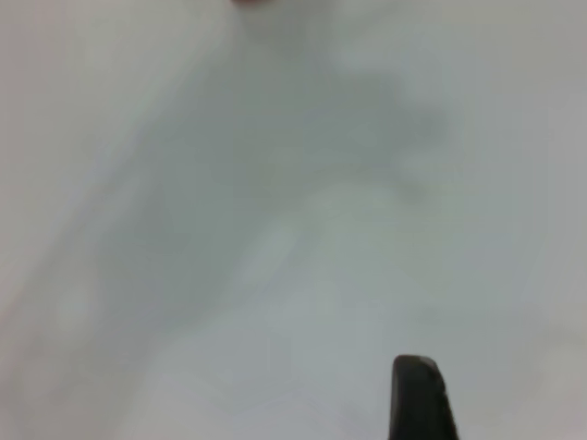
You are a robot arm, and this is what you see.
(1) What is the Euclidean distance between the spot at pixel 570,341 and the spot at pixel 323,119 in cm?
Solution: Approx. 23.4 cm
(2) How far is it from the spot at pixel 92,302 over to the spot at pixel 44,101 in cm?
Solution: Approx. 10.9 cm
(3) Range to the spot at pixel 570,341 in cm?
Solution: Approx. 44.0 cm
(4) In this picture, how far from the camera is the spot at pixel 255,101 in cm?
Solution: Approx. 33.0 cm
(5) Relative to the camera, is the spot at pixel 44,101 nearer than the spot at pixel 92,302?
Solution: Yes
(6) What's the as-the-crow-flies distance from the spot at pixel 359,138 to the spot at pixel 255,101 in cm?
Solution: Approx. 6.0 cm
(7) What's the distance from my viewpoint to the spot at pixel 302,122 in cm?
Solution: Approx. 34.0 cm
